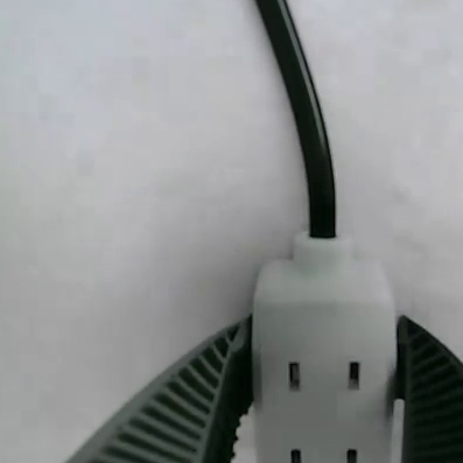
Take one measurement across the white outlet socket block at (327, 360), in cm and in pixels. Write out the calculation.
Actual span ≈ 3.0 cm
Endpoints: (253, 360), (394, 360)
Span in pixels = 394 − 253 = 141 px
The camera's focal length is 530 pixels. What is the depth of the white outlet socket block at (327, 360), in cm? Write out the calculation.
Depth = focal length × actual span ÷ span in pixels = 530 × 3.0 ÷ 141 = 11.3 cm
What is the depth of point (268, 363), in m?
0.112
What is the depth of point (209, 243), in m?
0.124
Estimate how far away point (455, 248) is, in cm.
12.7
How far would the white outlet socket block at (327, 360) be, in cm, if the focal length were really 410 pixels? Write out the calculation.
Depth = focal length × actual span ÷ span in pixels = 410 × 3.0 ÷ 141 = 8.7 cm
